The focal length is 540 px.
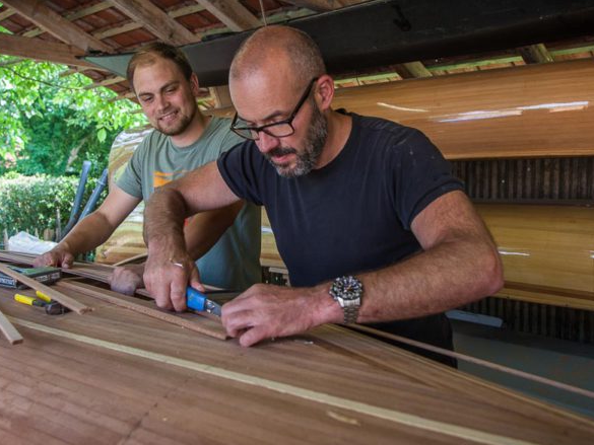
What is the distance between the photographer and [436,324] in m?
1.98

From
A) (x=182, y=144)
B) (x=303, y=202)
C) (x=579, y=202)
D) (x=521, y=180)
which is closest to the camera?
(x=303, y=202)

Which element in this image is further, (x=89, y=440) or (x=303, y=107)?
(x=303, y=107)

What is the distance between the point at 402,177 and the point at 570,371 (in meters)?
2.54

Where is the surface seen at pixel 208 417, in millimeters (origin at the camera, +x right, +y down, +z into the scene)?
(-181, 398, 1100)

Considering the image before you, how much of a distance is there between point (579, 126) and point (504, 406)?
261cm

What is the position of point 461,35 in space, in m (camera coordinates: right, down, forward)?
(1.01, -1.15, 3.34)

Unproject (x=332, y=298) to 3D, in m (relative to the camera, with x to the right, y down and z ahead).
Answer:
(0.09, 0.20, 1.41)

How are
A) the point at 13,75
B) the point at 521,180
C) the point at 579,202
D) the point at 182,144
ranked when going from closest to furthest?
the point at 182,144 < the point at 579,202 < the point at 521,180 < the point at 13,75

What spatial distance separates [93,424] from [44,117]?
23041mm

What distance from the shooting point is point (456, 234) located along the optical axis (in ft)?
4.93

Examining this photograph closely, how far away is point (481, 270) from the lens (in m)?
1.43

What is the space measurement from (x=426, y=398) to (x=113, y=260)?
4.90 m

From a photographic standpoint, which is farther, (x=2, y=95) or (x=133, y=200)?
(x=2, y=95)

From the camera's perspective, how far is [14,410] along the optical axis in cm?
123

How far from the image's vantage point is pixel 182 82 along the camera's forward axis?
2677 mm

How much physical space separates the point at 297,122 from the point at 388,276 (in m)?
0.62

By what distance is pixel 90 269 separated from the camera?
106 inches

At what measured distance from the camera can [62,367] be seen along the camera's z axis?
1.37m

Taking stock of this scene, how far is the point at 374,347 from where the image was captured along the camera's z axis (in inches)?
60.1

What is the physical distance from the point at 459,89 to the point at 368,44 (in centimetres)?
69

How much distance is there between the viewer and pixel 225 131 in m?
2.79
